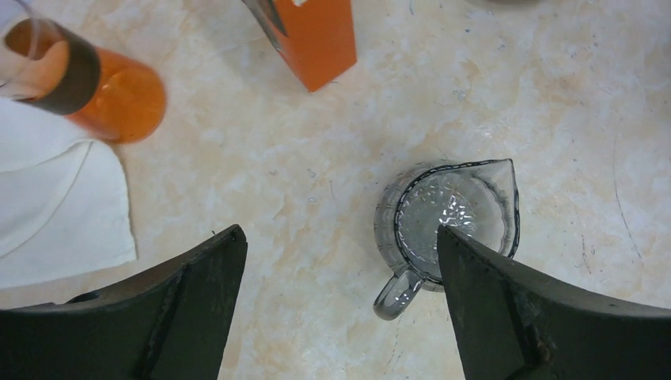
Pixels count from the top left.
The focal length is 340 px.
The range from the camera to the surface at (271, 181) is 33 centimeters.
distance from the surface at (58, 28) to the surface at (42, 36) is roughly 2 centimeters
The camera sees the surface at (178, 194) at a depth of 35 centimeters.
